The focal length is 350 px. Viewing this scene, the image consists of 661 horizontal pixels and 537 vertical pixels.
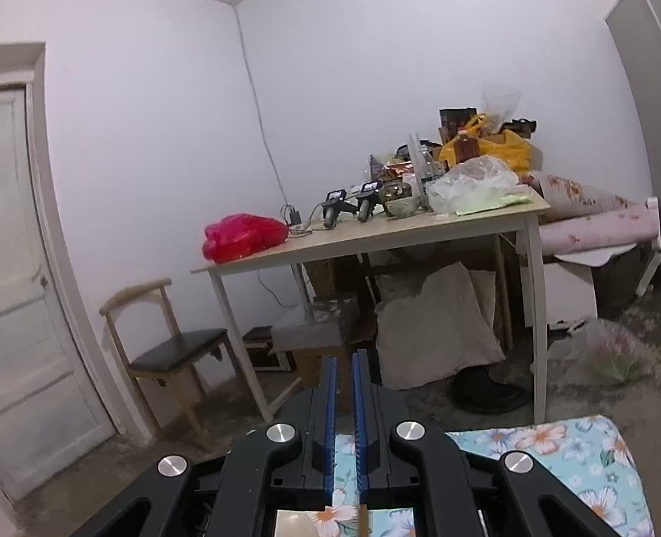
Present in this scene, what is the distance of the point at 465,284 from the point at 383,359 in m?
0.46

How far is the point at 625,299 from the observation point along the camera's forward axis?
1.40 meters

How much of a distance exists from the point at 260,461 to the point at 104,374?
1744 millimetres

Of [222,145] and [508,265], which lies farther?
[222,145]

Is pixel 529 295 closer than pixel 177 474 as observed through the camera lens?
No

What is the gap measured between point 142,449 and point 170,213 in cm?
122.0

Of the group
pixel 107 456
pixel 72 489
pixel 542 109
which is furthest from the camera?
pixel 542 109

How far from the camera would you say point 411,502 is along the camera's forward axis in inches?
2.56

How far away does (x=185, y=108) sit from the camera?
1.91 meters

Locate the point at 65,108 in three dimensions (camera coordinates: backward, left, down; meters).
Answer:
(-1.226, 1.308, -0.799)

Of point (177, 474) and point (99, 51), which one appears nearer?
point (177, 474)

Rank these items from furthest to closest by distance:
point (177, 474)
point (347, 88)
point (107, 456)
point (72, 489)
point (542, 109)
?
point (347, 88)
point (542, 109)
point (107, 456)
point (72, 489)
point (177, 474)

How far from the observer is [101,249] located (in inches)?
54.40

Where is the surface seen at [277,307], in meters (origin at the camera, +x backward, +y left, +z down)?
(-2.242, 0.341, 0.249)

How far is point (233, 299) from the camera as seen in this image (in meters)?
2.02

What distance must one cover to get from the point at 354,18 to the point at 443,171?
159.8 centimetres

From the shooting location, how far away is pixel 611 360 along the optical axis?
0.93 metres

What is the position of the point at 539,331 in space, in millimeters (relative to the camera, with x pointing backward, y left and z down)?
(-793, -545, 163)

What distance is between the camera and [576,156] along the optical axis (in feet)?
5.14

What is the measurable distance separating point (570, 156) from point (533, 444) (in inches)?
74.47

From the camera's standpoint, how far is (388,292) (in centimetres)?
148.7

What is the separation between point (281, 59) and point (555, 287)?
2.37 metres

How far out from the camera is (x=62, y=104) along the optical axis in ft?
3.98
